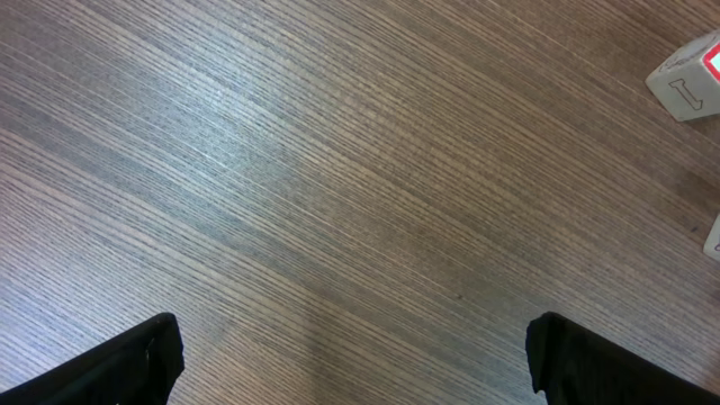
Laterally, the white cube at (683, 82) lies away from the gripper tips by one hundred fifty-eight millimetres right.
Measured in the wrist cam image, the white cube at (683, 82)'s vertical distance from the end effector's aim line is forty-eight millimetres up.
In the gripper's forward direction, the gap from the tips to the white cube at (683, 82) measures one hundred fourteen millimetres.
